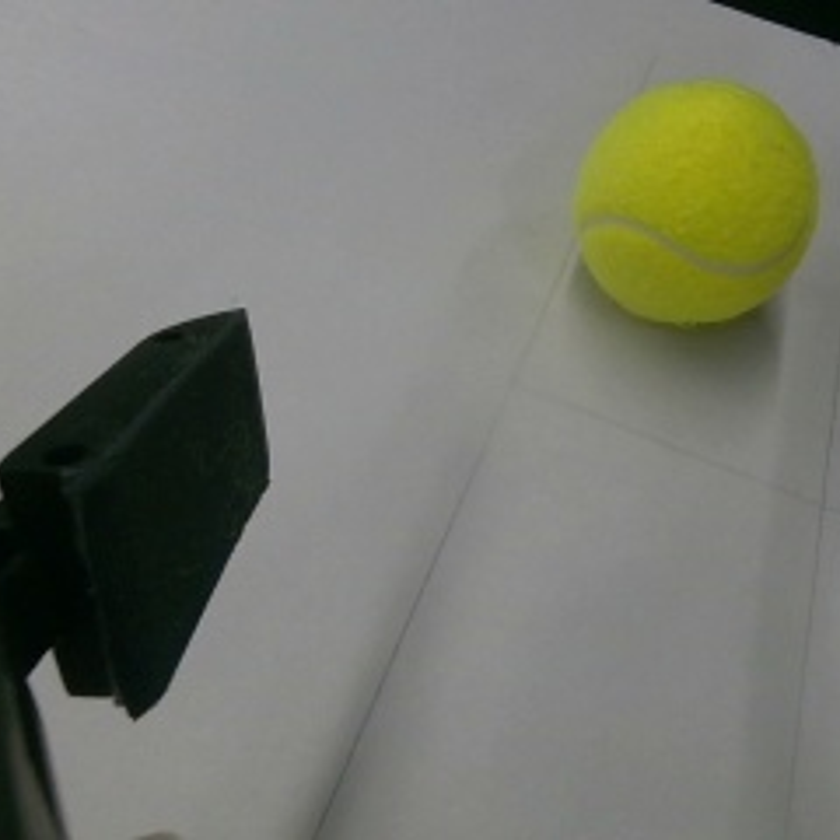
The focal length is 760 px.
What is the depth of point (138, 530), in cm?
7.5
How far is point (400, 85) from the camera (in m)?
0.278
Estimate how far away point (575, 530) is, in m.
0.192
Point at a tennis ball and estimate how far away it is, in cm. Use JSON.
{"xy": [694, 190], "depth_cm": 18.5}
